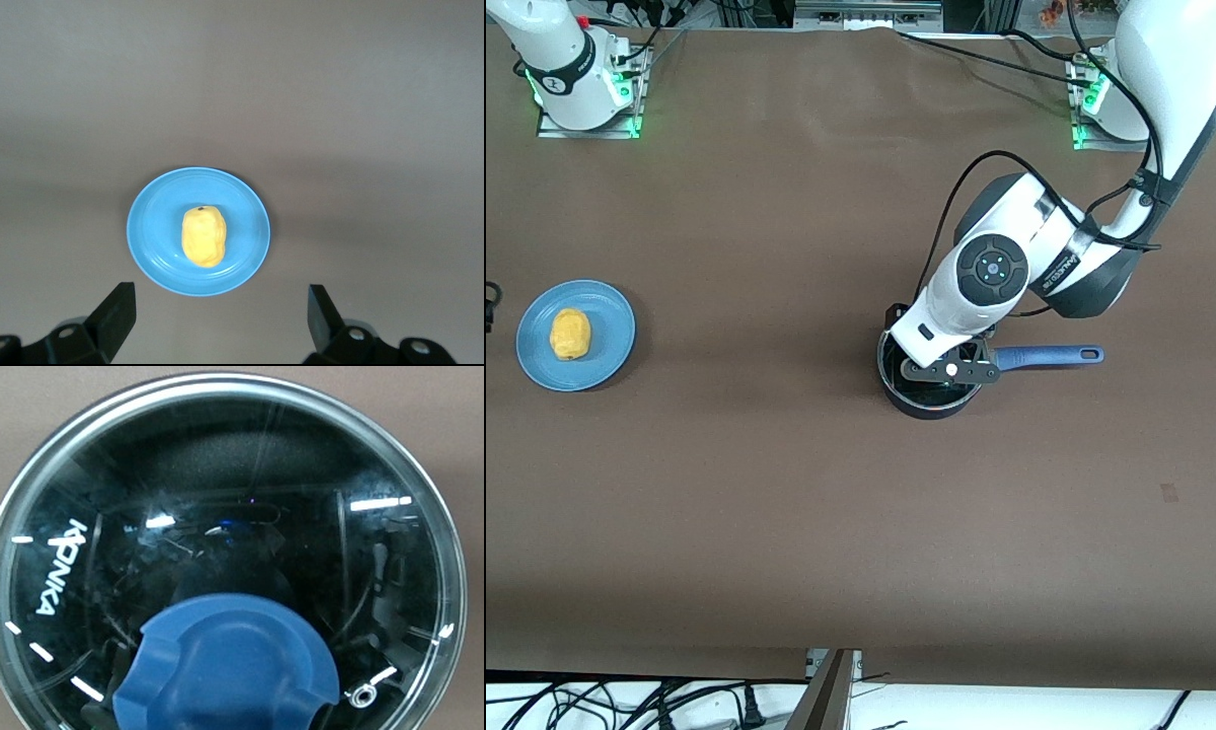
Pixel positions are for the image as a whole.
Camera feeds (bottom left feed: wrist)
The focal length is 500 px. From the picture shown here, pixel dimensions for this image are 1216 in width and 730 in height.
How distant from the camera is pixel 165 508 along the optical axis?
6.49 inches

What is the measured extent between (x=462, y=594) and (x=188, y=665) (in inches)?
4.11

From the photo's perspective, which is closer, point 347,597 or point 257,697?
point 257,697

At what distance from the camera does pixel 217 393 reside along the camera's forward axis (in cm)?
15.8

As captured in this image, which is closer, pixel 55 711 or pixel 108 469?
pixel 108 469

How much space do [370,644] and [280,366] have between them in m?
0.14

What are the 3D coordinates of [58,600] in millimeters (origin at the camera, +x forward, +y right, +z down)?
(172, -62, 18)

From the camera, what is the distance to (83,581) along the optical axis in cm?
17.0

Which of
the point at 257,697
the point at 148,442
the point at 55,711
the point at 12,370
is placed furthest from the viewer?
the point at 12,370

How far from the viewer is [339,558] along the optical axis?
17.0 cm

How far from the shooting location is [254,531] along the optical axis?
16.6 centimetres

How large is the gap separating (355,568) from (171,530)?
64 millimetres

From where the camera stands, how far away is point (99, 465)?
0.538 ft

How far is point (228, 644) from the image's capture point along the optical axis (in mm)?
136

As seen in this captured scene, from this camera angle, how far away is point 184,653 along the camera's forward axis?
13.7 cm

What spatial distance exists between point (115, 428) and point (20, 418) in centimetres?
10.9

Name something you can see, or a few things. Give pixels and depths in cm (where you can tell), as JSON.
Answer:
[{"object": "glass lid", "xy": [226, 591]}, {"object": "blue knob", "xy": [222, 694], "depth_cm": 13.8}]

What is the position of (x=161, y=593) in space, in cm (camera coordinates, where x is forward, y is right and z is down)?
(16.5, -2.6, 1.5)
